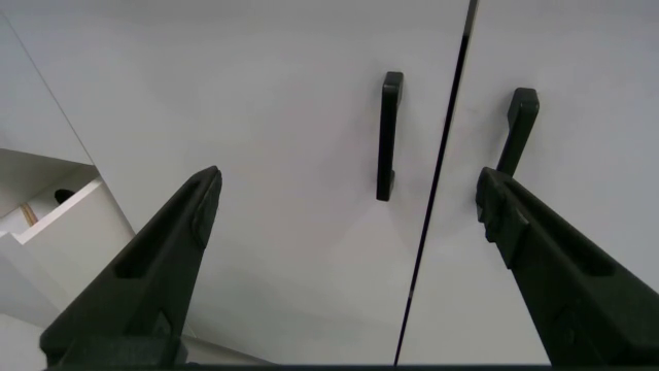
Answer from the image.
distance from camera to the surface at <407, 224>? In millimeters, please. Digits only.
323
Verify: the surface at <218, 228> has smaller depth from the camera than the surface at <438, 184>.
no
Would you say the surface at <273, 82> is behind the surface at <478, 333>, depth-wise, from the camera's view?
no
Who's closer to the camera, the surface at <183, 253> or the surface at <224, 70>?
surface at <183, 253>
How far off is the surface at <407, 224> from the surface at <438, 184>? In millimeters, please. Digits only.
56
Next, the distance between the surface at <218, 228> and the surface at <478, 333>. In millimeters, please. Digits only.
340
